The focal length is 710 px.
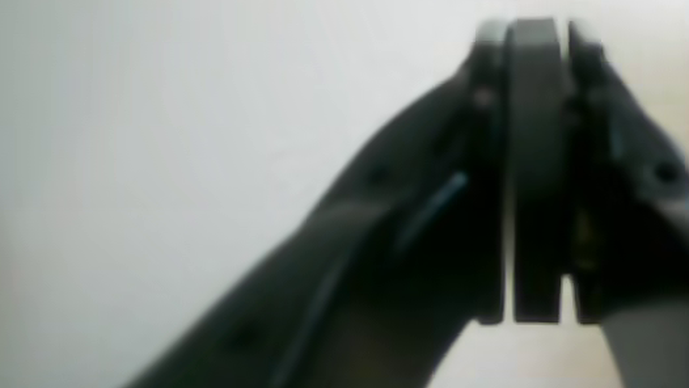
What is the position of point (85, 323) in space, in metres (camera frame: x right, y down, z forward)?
(-0.075, 0.038, 0.252)

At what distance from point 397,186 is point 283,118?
0.199m

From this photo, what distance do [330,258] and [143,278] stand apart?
192 millimetres

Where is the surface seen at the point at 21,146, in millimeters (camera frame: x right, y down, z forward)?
(-104, -18, 274)

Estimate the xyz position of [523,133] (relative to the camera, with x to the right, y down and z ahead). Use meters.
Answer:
(0.025, -0.008, 0.098)

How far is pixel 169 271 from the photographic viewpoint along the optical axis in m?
0.258

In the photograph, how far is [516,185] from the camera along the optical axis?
0.317 ft

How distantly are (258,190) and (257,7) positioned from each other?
0.262 feet

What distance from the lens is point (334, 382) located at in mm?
71

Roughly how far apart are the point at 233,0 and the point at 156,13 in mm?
29

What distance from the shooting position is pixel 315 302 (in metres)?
0.072

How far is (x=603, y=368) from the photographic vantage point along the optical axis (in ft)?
0.807

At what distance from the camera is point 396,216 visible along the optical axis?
8.1 centimetres

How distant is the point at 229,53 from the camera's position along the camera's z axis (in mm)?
291

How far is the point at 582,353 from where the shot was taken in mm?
248

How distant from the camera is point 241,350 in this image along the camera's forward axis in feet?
0.225

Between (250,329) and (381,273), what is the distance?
0.047 ft
